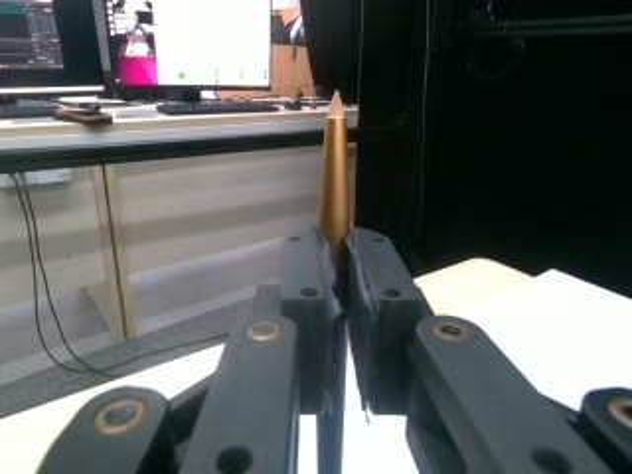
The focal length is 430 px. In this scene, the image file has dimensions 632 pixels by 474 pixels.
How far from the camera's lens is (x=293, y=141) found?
1.165m

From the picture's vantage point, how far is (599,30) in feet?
3.477

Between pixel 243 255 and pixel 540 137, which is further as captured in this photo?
pixel 243 255

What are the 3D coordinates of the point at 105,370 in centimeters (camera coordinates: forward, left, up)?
(137.1, 69.5, -44.1)

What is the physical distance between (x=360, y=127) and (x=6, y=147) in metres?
0.926

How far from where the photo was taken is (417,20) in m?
1.294

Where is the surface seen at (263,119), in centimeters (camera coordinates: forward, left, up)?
(150.7, 18.7, 41.6)

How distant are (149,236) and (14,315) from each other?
2.091 ft

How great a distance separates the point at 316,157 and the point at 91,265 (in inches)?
37.58

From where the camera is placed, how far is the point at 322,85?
6.926 feet

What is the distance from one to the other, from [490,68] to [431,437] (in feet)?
4.951

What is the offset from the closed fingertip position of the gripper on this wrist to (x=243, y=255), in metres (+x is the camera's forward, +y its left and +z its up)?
(1.915, 0.349, -0.082)

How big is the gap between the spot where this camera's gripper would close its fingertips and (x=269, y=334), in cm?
4.7

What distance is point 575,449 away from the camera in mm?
49

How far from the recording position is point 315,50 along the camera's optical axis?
2.084 metres

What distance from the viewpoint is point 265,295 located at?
0.287ft

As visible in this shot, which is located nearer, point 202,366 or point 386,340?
point 386,340

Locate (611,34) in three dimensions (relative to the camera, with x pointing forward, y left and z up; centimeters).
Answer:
(104.3, -69.5, 47.8)

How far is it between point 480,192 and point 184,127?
3.262ft

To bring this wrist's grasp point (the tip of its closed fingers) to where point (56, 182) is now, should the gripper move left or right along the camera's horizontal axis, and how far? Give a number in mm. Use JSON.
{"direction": "left", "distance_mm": 740}

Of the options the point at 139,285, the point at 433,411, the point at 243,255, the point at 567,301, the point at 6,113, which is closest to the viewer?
the point at 433,411

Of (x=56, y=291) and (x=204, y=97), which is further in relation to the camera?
(x=204, y=97)

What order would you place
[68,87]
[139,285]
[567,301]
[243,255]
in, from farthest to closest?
[243,255]
[139,285]
[68,87]
[567,301]

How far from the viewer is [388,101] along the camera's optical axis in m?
1.348

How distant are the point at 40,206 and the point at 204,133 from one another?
506 mm

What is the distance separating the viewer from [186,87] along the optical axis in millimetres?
1620

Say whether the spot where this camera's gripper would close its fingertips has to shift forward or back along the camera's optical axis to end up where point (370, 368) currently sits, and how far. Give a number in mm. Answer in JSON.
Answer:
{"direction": "back", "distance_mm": 34}
